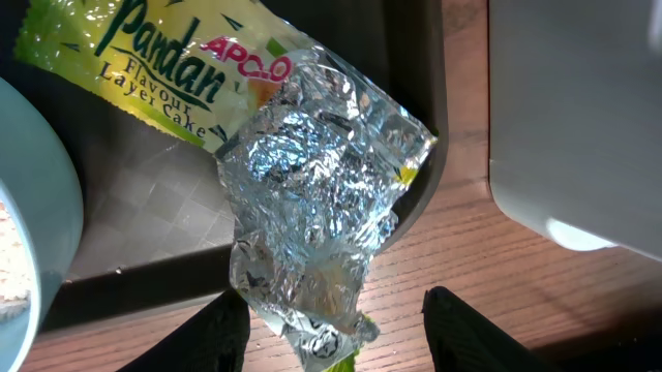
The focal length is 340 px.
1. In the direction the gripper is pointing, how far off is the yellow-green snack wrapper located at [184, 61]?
3.6 centimeters.
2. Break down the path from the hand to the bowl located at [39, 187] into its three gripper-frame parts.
Left by 7.4 centimeters / up by 3.5 centimeters / forward by 0.5 centimeters.
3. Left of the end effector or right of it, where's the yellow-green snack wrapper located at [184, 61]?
Left.
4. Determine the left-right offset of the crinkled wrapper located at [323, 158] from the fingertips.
Left by 0.2 centimeters.
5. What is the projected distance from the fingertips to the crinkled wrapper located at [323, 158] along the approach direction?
1.7 centimeters.
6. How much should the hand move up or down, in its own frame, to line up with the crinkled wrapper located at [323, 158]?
Up by 3.8 centimeters.
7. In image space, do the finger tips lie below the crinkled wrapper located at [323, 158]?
Yes.
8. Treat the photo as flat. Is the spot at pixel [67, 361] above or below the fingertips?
Below.
